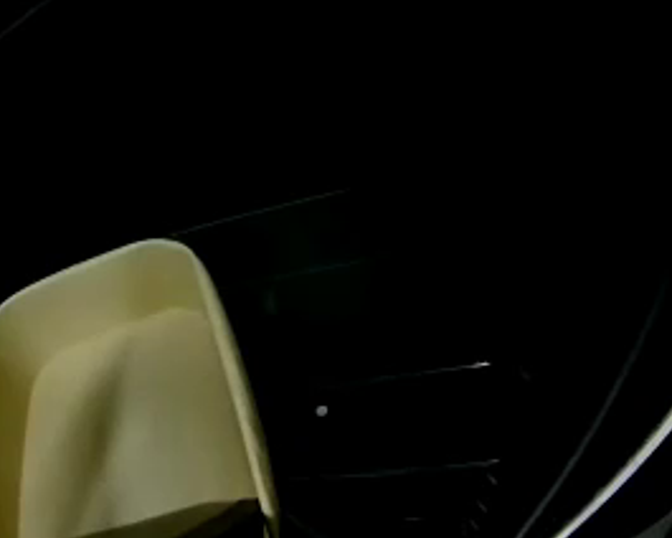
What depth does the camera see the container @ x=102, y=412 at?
136mm
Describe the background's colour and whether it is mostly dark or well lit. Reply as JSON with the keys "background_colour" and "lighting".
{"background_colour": "black", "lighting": "mostly dark"}
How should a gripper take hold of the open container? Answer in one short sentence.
Pinch one of its thin side walls at the rim and lift it gently.
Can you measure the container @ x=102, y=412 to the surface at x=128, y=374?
20mm
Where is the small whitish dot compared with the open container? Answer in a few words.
To the right of it
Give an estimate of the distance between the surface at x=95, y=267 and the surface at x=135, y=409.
65mm
